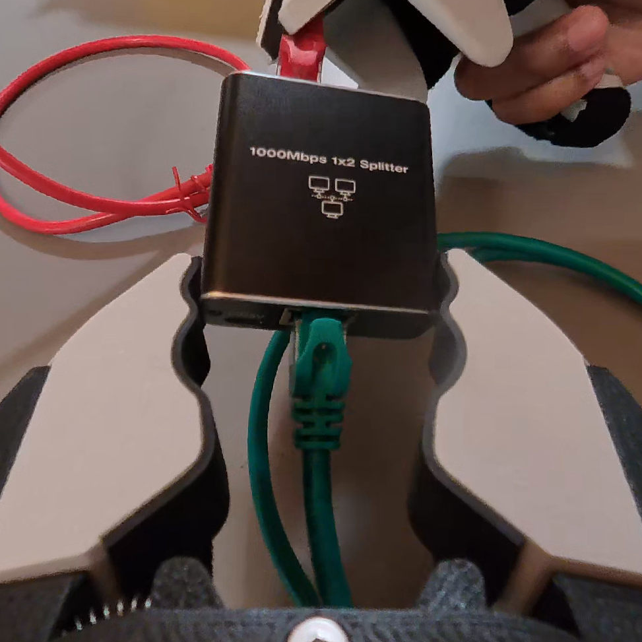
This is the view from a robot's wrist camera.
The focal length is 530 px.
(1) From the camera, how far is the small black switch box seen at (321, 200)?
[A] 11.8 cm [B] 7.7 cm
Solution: A
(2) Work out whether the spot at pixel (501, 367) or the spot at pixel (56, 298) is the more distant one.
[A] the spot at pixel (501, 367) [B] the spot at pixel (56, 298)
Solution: B
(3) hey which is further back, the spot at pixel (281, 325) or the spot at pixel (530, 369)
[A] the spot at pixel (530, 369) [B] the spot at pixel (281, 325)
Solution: B
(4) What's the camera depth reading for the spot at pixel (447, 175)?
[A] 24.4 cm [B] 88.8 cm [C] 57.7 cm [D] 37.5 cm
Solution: A
